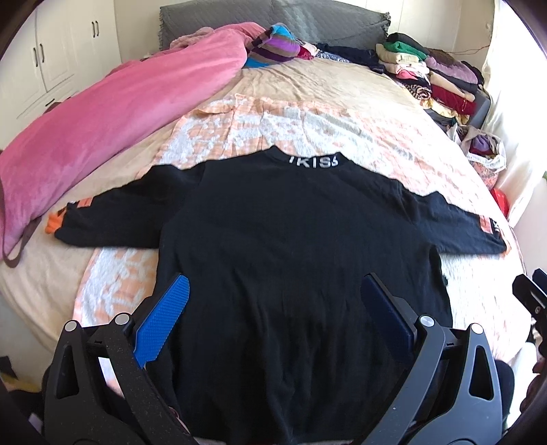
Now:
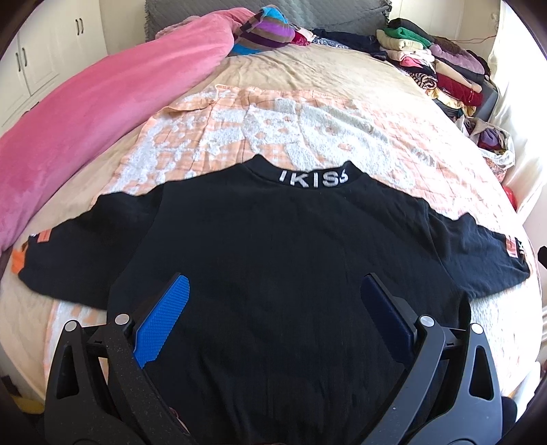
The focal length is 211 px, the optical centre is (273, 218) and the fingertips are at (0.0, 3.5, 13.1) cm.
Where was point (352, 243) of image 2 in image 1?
[340, 203]
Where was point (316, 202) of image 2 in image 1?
[315, 177]
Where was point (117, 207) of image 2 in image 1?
[170, 173]
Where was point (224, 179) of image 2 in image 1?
[250, 160]
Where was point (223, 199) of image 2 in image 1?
[250, 172]
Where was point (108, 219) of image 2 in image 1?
[162, 181]
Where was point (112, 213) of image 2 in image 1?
[167, 177]
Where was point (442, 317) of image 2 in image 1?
[414, 258]
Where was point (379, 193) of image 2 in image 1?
[361, 173]
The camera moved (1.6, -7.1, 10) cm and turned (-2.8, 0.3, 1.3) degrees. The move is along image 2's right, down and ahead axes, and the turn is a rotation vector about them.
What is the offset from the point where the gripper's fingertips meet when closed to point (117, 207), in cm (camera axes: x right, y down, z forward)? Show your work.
Same point in image 1: (170, 173)
Lens distortion: too large to triangulate
Estimated depth ≈ 20.6 cm
Right of the camera ≈ -19.0 cm
Down from the camera ≈ -1.3 cm
From the fingertips = (right, down, depth) - fingertips = (-19.0, -1.3, 20.6) - (0.0, 3.5, 13.1) = (-19.0, -4.8, 7.5) cm
If I closed now, would that point be between the fingertips? no
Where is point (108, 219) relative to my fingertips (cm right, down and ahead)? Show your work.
Same point in image 1: (162, 181)
Lens distortion: too large to triangulate
Estimated depth ≈ 20.2 cm
Right of the camera ≈ -20.4 cm
Down from the camera ≈ 0.1 cm
From the fingertips = (right, down, depth) - fingertips = (-20.4, 0.1, 20.2) - (0.0, 3.5, 13.1) = (-20.4, -3.4, 7.1) cm
If I closed now, would that point be between the fingertips? no
